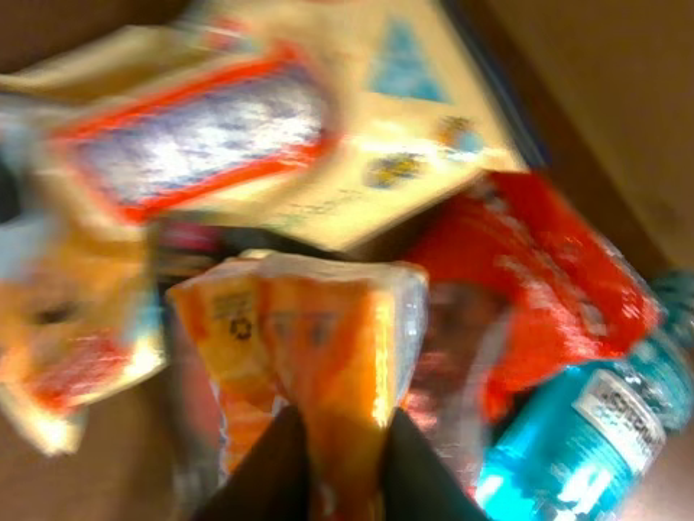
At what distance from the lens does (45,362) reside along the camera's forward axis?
0.15m

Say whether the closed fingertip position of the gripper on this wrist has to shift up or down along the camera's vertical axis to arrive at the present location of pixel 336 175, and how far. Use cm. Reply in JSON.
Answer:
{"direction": "up", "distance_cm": 6.4}

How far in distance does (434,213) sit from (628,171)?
0.14 metres

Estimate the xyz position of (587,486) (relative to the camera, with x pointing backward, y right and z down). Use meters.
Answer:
(-0.209, 0.107, 0.101)

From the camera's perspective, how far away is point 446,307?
19.2 centimetres

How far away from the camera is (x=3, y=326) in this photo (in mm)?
143

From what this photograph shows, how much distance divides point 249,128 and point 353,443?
0.11 metres

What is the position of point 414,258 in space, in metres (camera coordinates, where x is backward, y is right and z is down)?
(-0.204, 0.029, -0.001)

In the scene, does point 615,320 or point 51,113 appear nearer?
point 51,113

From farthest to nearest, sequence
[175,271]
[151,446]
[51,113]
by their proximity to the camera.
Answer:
[151,446], [175,271], [51,113]

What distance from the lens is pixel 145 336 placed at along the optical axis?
16.3 cm

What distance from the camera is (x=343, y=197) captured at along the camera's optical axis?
0.555 feet

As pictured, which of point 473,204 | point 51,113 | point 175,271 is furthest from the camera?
point 473,204

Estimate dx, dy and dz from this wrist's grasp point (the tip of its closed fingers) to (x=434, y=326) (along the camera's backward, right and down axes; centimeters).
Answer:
(-9.6, 3.7, -0.8)

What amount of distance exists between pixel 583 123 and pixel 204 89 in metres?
0.21

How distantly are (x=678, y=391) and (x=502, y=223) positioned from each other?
0.410ft

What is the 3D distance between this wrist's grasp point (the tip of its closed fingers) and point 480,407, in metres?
0.11

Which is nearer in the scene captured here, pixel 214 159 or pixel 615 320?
pixel 214 159

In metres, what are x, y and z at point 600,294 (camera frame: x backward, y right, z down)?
(-0.206, 0.111, 0.015)

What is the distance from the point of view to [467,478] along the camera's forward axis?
186 millimetres

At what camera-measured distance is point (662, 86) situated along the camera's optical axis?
0.23m

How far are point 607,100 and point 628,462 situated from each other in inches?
7.15

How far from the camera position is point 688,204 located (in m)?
0.26

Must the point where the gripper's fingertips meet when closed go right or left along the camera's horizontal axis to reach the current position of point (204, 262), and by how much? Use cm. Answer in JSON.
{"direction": "left", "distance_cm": 4.9}

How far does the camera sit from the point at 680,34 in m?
0.21

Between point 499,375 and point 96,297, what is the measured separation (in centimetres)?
15.7

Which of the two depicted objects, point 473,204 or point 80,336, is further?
point 473,204
